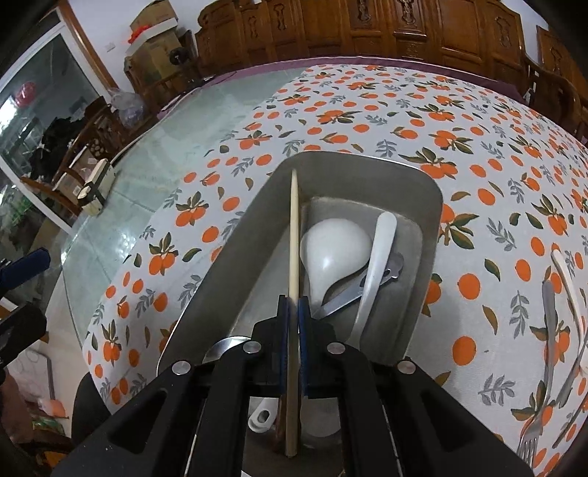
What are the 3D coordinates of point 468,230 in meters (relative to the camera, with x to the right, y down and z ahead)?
(0.151, -0.014, 0.152)

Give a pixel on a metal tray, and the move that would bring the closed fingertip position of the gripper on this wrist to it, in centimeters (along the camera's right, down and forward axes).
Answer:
(412, 173), offset (8.1, -8.8, 0.5)

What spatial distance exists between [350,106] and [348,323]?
0.31 metres

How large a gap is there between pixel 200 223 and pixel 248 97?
376mm

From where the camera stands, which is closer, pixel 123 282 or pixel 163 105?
pixel 123 282

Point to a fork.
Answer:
[550,348]

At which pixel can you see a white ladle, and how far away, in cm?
[334,250], 15.1 cm

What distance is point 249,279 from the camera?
174mm

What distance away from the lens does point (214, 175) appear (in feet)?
0.94

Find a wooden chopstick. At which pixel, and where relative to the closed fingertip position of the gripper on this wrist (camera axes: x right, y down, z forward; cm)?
[293, 235], offset (0.0, -4.5, 2.7)

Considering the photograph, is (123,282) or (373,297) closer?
(373,297)

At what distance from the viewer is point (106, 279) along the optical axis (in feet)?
0.87

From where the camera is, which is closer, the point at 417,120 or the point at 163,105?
the point at 417,120

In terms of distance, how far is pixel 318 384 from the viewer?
0.212 ft

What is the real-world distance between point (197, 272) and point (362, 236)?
0.16 m

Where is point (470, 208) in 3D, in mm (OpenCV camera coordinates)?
(165, -37, 160)

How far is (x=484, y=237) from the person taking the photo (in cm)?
14.3

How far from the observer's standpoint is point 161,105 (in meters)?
1.23

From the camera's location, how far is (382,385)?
0.06m

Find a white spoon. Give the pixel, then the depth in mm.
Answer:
(379,264), 140 mm

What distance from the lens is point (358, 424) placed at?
0.04m

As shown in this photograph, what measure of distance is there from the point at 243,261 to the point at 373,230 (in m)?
0.10

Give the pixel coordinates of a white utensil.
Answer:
(570,286)
